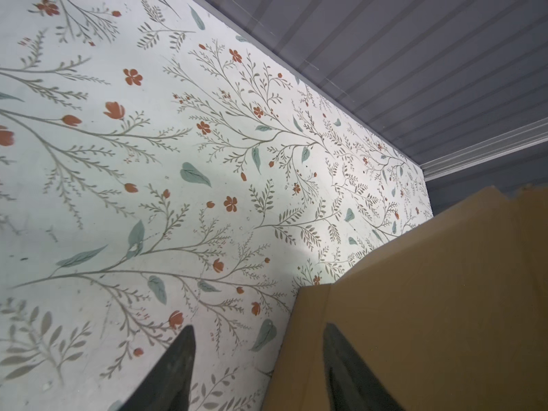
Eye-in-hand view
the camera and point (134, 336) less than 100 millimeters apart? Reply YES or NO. NO
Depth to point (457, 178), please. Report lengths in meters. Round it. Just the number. 0.69
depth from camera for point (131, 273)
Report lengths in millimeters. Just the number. 166
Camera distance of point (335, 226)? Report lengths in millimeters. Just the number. 347
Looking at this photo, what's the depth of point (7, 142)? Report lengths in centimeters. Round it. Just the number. 14
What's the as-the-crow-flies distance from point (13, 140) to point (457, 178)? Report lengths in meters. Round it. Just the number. 0.88
